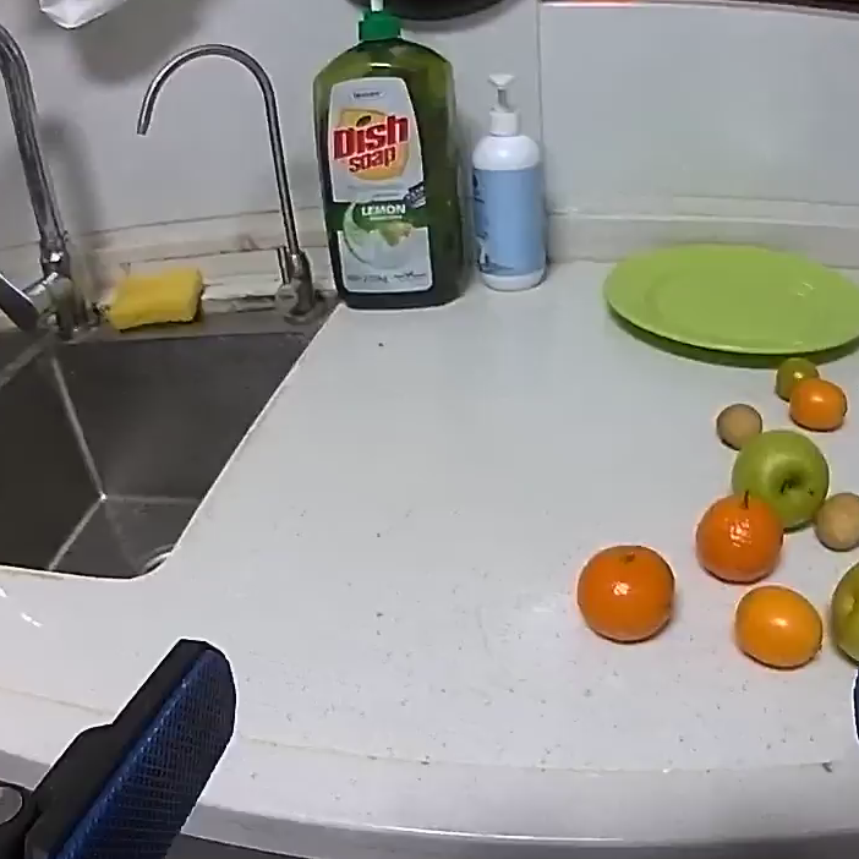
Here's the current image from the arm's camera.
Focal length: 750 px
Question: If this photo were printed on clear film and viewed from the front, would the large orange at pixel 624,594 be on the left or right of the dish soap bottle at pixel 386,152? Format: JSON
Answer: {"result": "right"}

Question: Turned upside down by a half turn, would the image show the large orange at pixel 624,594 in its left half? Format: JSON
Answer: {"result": "yes"}

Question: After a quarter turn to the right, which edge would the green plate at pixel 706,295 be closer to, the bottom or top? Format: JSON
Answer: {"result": "bottom"}

